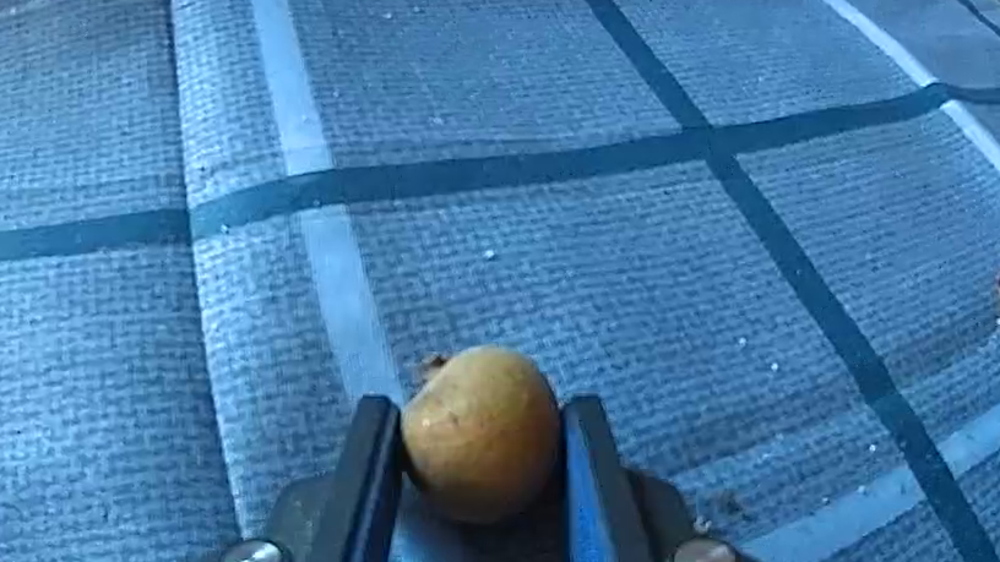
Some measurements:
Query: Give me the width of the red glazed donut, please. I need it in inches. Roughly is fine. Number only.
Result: can't see any red glazed donut
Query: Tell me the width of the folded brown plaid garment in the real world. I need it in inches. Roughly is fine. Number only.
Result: no folded brown plaid garment in view
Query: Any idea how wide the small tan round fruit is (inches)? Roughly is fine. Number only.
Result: 1
